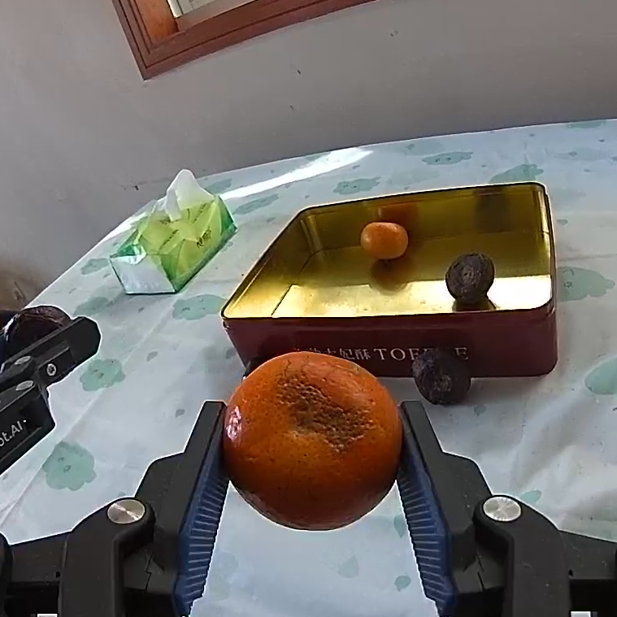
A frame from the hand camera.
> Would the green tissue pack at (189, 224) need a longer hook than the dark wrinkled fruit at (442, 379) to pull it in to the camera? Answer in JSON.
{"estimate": "yes"}
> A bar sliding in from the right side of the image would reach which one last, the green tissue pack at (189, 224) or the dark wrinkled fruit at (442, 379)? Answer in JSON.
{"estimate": "the green tissue pack"}
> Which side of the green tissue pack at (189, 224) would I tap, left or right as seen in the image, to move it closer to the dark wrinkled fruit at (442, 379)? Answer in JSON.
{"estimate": "left"}
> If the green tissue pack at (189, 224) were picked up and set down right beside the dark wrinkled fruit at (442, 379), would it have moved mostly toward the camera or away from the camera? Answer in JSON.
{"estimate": "toward the camera"}
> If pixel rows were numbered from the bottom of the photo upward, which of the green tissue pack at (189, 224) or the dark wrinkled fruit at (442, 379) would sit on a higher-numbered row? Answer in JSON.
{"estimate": "the green tissue pack"}
